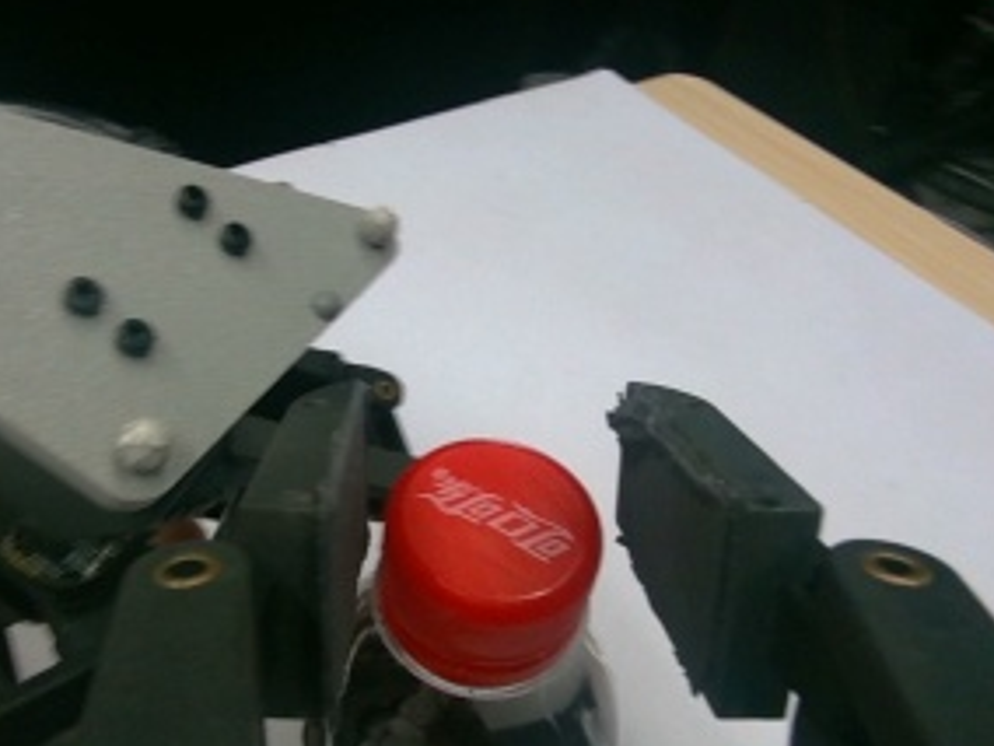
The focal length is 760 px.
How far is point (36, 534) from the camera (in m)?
0.122
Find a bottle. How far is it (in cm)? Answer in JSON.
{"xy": [463, 733], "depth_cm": 10.1}
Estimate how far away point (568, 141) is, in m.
0.518
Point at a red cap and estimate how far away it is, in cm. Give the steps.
Pixel: (488, 565)
Edge pixels: (473, 683), (505, 444)
Apparent span = √((505 − 473)² + (683 − 444)²) = 241 px
Physical span ≈ 2.9 cm
Depth = focal length × physical span ÷ apparent span = 760 × 2.9 ÷ 241 = 9.1 cm
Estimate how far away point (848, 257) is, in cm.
44.7
